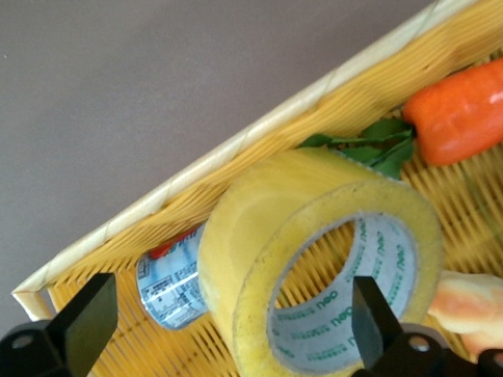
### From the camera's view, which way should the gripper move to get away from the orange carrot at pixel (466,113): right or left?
Left.

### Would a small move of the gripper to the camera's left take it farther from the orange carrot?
Yes.

